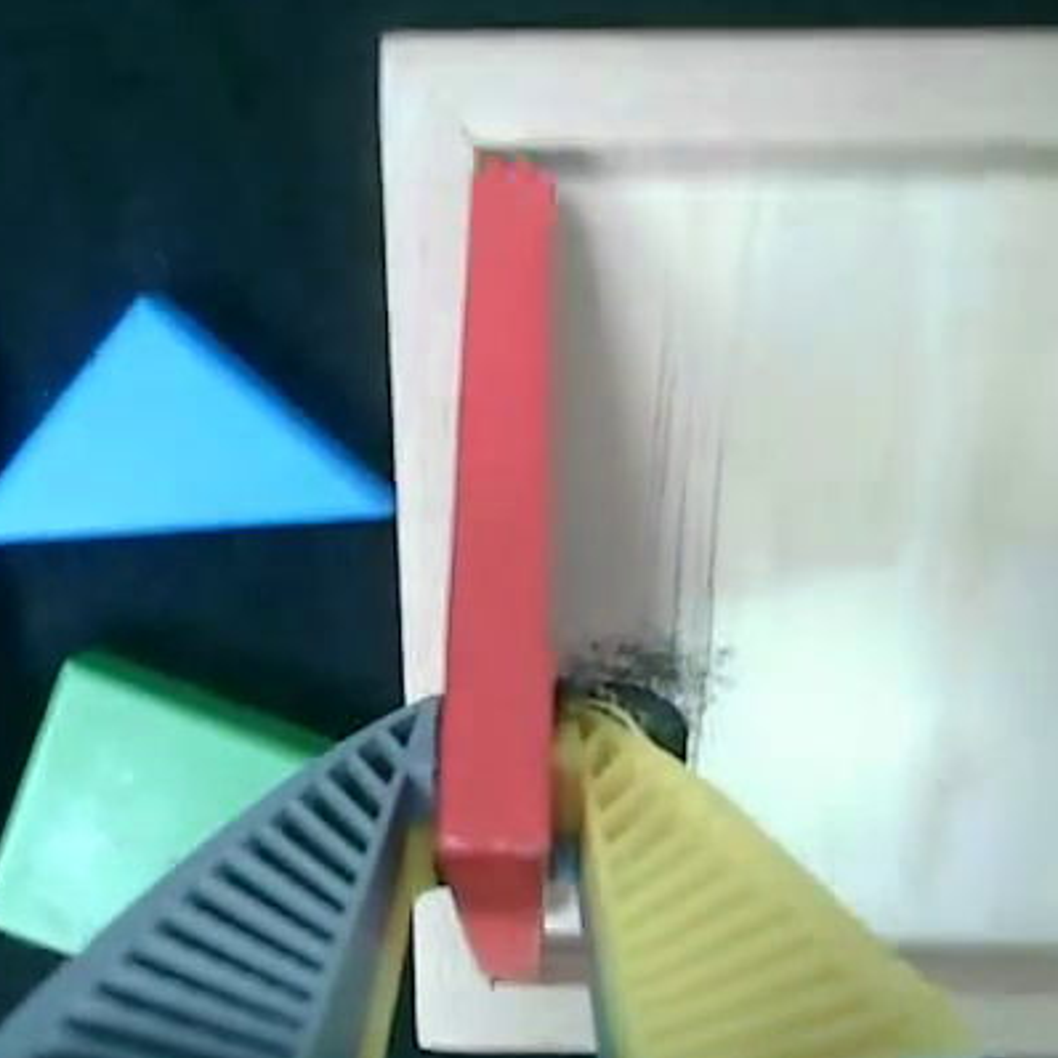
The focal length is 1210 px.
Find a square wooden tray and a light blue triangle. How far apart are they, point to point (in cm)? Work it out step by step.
Square wooden tray: pixel (905, 89), depth ~ 11.5 cm
Light blue triangle: pixel (166, 434), depth ~ 12.4 cm
Difference across the image ~ 7.9 cm
Depth difference = 12.4 - 11.5 = 0.9 cm
Straight-line distance = sqrt(difference across the image**2 + depth difference**2) = sqrt(7.9**2 + 0.9**2) = 8.0 cm
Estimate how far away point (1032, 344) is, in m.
0.124
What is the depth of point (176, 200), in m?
0.123
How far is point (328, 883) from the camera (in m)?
0.098
